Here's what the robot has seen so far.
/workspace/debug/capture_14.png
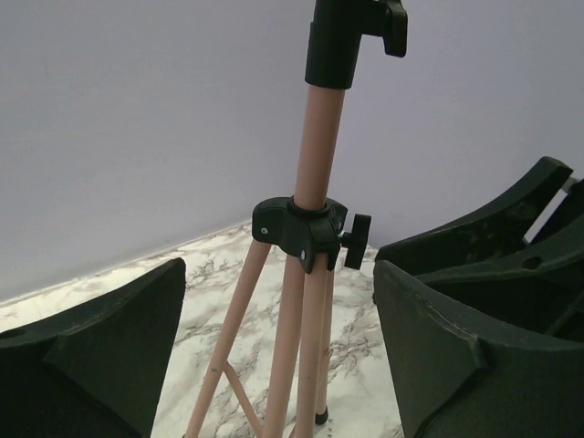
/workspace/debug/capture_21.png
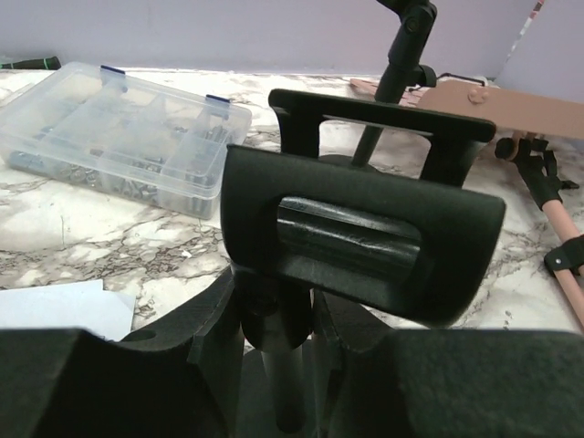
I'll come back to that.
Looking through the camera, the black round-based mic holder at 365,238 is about 7 centimetres away.
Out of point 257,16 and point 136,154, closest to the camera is point 136,154.
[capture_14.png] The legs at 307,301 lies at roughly 22 centimetres from the camera.
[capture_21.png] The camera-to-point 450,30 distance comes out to 62 centimetres.
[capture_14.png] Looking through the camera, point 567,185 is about 20 centimetres away.
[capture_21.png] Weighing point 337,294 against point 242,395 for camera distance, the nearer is point 337,294.
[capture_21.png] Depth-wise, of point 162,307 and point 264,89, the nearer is point 162,307.
